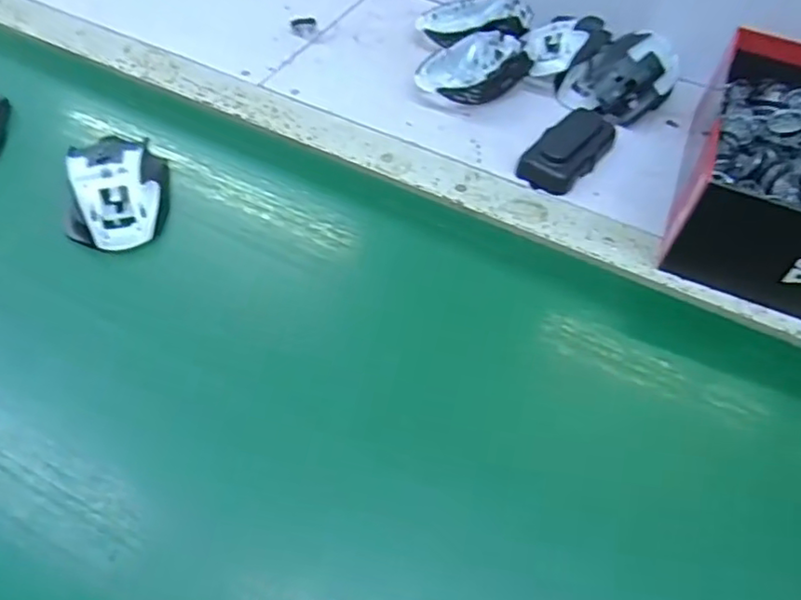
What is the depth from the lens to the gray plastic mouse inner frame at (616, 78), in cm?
60.1
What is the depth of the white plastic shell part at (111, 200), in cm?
47.5
